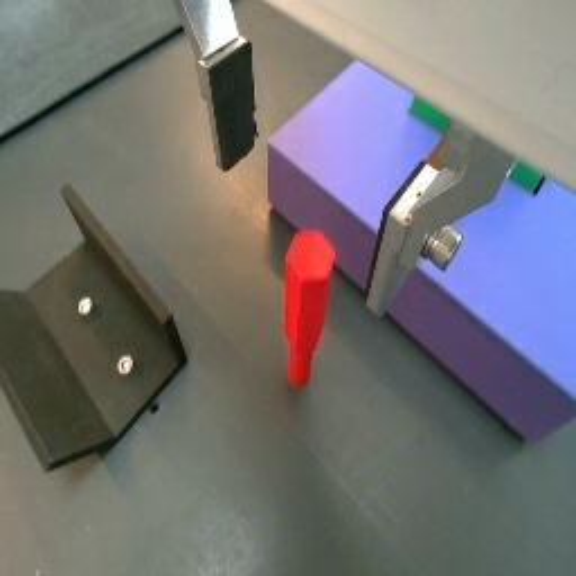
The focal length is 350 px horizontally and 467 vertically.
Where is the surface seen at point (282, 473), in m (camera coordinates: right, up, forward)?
(0.000, -0.085, 0.213)

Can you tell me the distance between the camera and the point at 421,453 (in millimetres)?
220

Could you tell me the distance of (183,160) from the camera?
328mm

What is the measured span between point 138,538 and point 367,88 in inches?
11.50

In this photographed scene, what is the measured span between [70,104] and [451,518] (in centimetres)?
43.2

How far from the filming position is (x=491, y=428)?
0.745ft

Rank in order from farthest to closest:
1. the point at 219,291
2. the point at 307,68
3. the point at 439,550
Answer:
the point at 307,68, the point at 219,291, the point at 439,550

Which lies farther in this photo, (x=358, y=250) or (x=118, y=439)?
(x=358, y=250)

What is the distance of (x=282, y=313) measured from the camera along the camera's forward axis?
261mm

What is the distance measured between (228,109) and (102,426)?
16.1cm

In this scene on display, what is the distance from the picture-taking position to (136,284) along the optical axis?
21.2 centimetres

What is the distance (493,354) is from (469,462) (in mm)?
55

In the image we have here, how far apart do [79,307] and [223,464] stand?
13.1 cm

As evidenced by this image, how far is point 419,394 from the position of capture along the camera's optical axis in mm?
236

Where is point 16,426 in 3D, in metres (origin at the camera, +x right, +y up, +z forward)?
(-0.169, -0.067, 0.222)

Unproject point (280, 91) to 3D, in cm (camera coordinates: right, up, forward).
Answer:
(-0.2, 15.9, 37.6)

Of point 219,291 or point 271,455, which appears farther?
point 219,291

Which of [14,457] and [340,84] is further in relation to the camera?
[340,84]

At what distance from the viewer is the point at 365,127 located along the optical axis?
0.885 feet

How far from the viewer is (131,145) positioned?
336 mm

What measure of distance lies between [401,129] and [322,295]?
15.9cm

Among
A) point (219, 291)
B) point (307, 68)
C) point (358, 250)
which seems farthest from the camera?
point (307, 68)

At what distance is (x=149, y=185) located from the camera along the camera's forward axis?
12.36 inches
